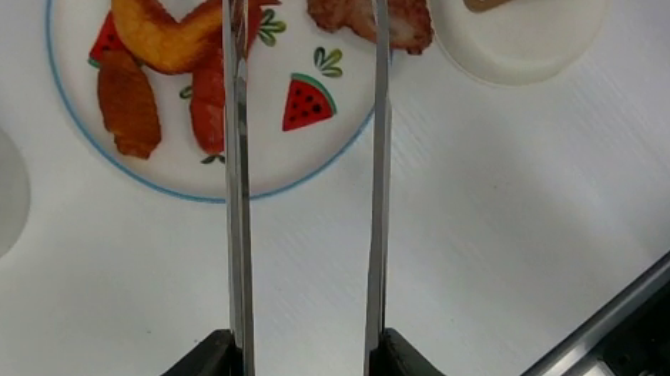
Getting the plate at (x=295, y=57) to the food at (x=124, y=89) means moving it which way on screen, right or left? -> Left.
Moving 10cm along the pointing direction, do the gripper's fingertips overshoot the food? -> No.
